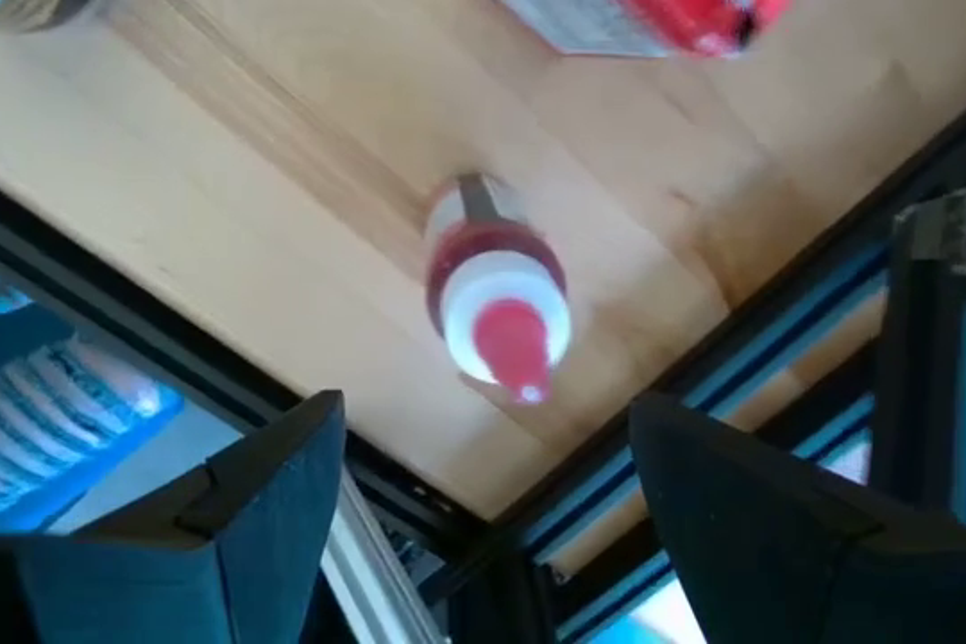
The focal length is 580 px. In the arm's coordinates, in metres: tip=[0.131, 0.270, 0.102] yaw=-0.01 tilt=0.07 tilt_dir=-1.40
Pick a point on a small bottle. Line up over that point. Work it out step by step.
Small bottle: pixel (496, 279)
Going straight down, the gripper lands at: (489, 384)
Error right in the image ≈ 0.002 m
Error up in the image ≈ 0.020 m
Image right, in the arm's axes = (cos(yaw), sin(yaw)) = (cos(-0.01), sin(-0.01)) = (1.000, -0.010)
Image up, in the arm's axes = (-sin(yaw), cos(yaw)) = (0.010, 1.000)
Move = error right × image right + error up × image up = 0.002 × (1.000, -0.010) + 0.020 × (0.010, 1.000) = (0.002, 0.020) m
Goal = tip + move = (0.131, 0.270) + (0.002, 0.020) = (0.133, 0.290) m
Distance to move = √(0.002² + 0.020²) = 0.02010 m
Lined up already (within 0.02 m)? 0.02010 ≥ 0.02, so no
